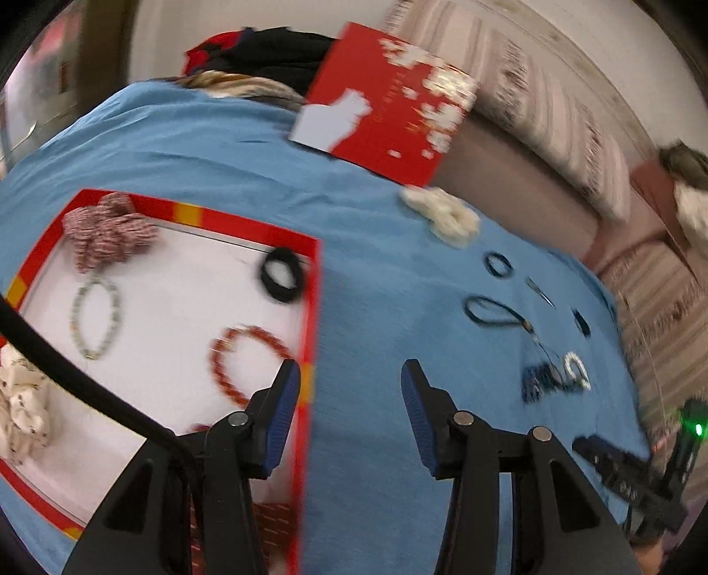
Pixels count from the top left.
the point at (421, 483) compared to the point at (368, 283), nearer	point at (421, 483)
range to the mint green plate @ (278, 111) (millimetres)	Not in this picture.
